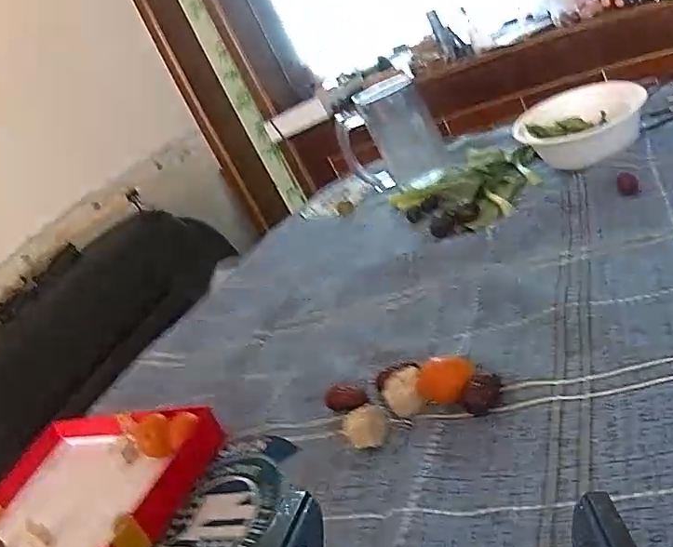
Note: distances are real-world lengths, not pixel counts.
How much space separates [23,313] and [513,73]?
1290mm

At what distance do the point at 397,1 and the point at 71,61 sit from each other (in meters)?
0.993

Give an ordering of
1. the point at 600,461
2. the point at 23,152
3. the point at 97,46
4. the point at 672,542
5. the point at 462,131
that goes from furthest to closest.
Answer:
the point at 97,46 > the point at 23,152 > the point at 462,131 > the point at 600,461 > the point at 672,542

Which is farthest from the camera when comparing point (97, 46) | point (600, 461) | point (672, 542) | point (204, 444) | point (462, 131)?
point (97, 46)

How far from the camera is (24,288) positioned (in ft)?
4.495

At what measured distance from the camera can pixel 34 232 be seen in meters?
1.483

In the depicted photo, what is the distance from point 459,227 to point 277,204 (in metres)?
1.423

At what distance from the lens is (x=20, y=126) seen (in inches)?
57.54

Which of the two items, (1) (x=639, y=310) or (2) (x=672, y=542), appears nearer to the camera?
(2) (x=672, y=542)

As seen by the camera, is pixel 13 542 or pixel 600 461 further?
pixel 13 542

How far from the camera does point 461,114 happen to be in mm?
1315

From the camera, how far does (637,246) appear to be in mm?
370

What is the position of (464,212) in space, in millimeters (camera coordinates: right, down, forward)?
(125, -61, 555)

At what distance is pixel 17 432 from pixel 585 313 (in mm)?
1181

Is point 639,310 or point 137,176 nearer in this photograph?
point 639,310

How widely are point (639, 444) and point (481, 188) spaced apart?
41.1cm

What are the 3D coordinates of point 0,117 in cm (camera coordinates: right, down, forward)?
(-98.1, -47.1, 140.8)

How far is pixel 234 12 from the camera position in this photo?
1.557 meters

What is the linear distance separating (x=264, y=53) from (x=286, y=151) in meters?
0.313

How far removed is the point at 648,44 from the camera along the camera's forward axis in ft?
3.371

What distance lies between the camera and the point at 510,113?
1.254 metres

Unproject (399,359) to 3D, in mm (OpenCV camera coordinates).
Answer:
(44, 60, 393)

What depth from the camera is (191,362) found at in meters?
0.607
